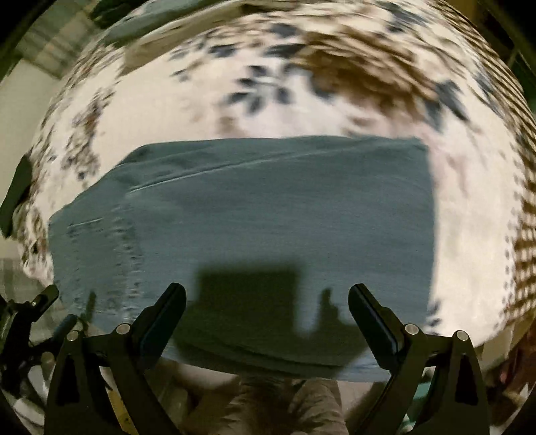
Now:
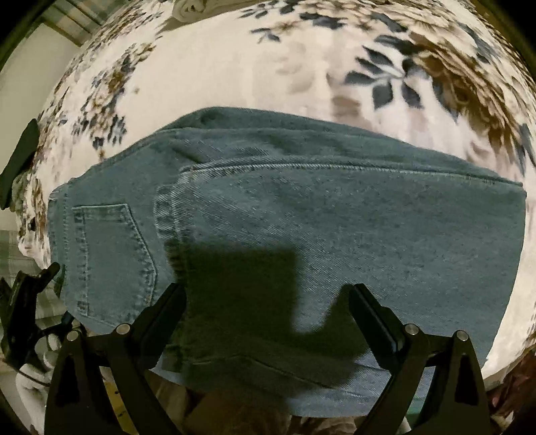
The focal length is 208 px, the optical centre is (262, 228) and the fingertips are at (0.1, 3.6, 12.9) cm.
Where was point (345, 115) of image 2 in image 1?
[225, 130]
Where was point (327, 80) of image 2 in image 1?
[212, 107]
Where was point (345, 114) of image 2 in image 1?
[225, 130]
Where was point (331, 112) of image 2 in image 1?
[215, 131]
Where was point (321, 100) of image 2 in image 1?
[208, 124]
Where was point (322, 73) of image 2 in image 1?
[211, 101]
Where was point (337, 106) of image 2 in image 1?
[220, 125]
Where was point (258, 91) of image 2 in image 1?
[170, 127]
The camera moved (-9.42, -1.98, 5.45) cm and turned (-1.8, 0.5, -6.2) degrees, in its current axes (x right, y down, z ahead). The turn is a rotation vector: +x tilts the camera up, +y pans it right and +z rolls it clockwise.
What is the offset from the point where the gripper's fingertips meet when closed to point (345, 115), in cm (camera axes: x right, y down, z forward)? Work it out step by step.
Match in image 1: (225, 130)
Lens distortion: too large to triangulate
Estimated depth ≈ 13.5 cm
Right of the camera ≈ 6.5 cm
Down from the camera ≈ -8.9 cm
Offset = (right, down, depth) - fingertips = (6.5, -8.9, 13.5) - (0.1, 3.6, 12.9) = (6.4, -12.5, 0.6) cm
Would closing now pinch that exact spot? no
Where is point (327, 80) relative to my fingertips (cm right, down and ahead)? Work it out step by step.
Match in image 1: (212, 107)
Lens distortion: too large to triangulate
Estimated depth ≈ 13.5 cm
Right of the camera ≈ 5.5 cm
Down from the camera ≈ -12.5 cm
Offset = (right, down, depth) - fingertips = (5.5, -12.5, 13.5) - (0.1, 3.6, 12.9) = (5.4, -16.1, 0.6) cm
Would closing now pinch that exact spot? no
